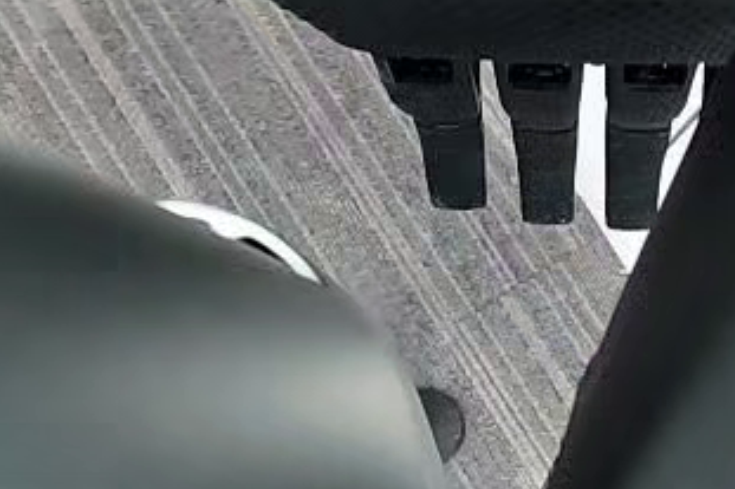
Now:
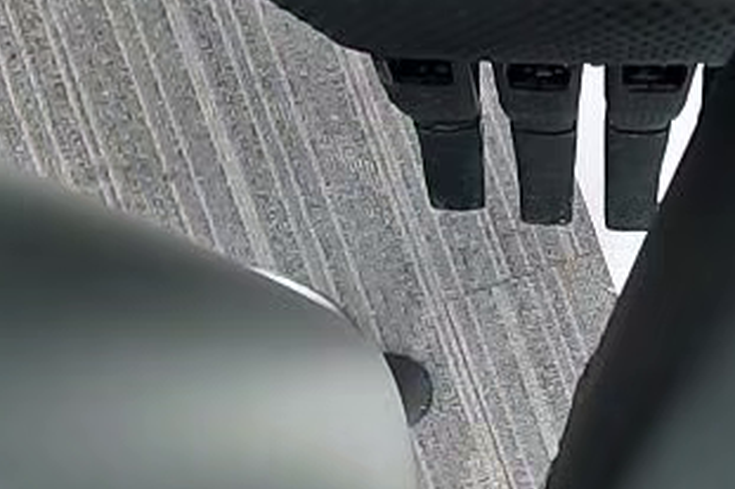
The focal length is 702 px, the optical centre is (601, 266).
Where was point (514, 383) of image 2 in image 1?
[545, 390]
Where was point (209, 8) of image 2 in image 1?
[156, 85]
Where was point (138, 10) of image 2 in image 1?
[88, 104]
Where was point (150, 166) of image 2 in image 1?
hidden
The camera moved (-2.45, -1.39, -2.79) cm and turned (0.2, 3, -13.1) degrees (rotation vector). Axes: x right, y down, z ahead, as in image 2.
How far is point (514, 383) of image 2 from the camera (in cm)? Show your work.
Same point in image 1: (545, 390)
Lens distortion: small
Corrected for the turn = (545, 390) rotated by (-0.2, -3, 13.1) degrees = (481, 373)
Disparity in x = 481 - 514 = -33 px
Pixels from centre = 481 - 601 = -120 px
Depth = (focal length · move right - pixels from centre · move ahead) / disparity = (702 · (-2.45) - (-120) · (-2.79)) / (-33) = (-1719.9 - 334.8) / (-33) = -2054.7 / (-33) = 62.3 cm
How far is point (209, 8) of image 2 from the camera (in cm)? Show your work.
Same point in image 1: (156, 85)
Lens distortion: small
Corrected for the turn = (156, 85) rotated by (-0.2, -3, 13.1) degrees = (159, -22)
Disparity in x = 159 - 209 = -50 px
Pixels from centre = 159 - 601 = -442 px
Depth = (focal length · move right - pixels from centre · move ahead) / disparity = (702 · (-2.45) - (-442) · (-2.79)) / (-50) = (-1719.9 - 1233.18) / (-50) = -2953.08 / (-50) = 59.1 cm
